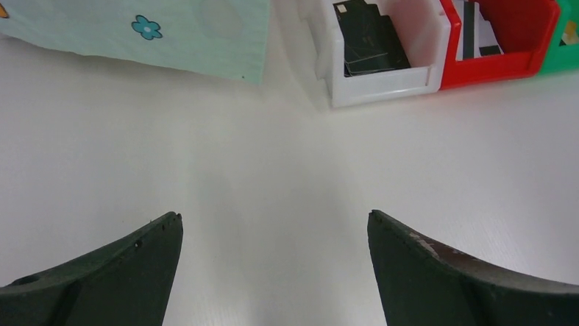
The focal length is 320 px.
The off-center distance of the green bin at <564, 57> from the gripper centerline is thirty-four centimetres right.
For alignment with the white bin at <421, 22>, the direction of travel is right.
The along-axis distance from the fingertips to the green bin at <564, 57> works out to twenty-six centimetres.
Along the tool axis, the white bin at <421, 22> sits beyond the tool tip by twenty-six centimetres.
